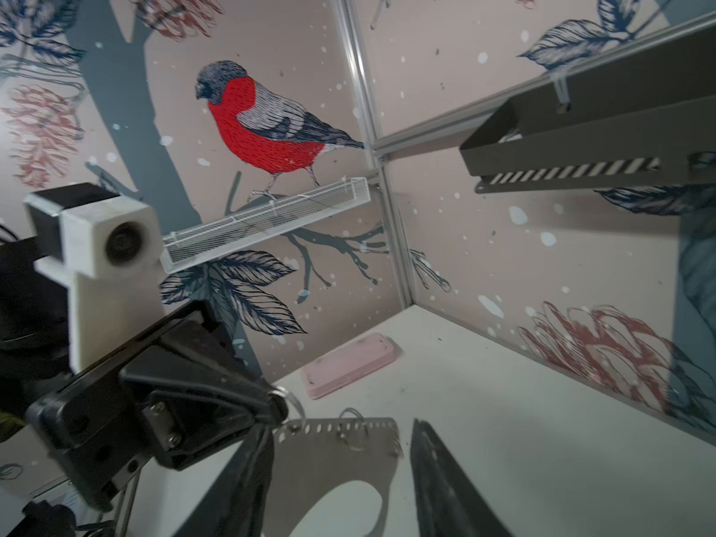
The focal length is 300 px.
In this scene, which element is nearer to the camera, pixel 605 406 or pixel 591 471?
pixel 591 471

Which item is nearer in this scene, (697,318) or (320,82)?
(697,318)

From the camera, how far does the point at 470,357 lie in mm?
613

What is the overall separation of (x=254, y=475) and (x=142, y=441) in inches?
5.37

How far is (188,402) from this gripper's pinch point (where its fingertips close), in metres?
0.109

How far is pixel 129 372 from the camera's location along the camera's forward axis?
14.3 cm

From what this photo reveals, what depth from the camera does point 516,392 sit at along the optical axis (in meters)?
0.515

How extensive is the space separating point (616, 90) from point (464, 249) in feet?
1.233

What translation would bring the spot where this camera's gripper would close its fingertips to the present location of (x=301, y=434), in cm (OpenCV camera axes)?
(-2.2, 2.5, 5.0)

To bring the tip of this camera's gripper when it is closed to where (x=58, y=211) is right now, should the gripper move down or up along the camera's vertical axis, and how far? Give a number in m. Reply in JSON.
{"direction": "up", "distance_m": 0.073}

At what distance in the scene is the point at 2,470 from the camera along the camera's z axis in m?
0.555

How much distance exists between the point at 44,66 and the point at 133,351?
662 millimetres

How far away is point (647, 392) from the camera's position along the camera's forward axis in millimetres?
462

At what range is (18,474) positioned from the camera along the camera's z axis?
56.7 cm

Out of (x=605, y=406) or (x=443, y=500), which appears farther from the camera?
(x=605, y=406)

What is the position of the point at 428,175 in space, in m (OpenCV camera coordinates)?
(0.155, -0.197, 0.689)

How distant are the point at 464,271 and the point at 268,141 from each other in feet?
1.740

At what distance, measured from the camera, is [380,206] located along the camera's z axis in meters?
0.841

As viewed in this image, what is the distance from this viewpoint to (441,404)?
53.1 cm

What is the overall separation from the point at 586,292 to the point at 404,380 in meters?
0.332

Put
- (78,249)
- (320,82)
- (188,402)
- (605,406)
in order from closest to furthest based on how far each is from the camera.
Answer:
(78,249) → (188,402) → (605,406) → (320,82)

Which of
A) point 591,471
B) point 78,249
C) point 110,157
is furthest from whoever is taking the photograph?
point 110,157

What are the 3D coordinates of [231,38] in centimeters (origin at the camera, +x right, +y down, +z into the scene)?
(-26.9, -45.2, 61.6)

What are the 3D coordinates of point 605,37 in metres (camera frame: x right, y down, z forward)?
(0.290, -0.254, 0.370)

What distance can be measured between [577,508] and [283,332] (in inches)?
24.23

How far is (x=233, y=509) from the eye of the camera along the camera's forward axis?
0.064 meters

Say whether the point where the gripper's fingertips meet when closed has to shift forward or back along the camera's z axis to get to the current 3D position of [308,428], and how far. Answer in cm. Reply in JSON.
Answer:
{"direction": "forward", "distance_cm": 5.2}
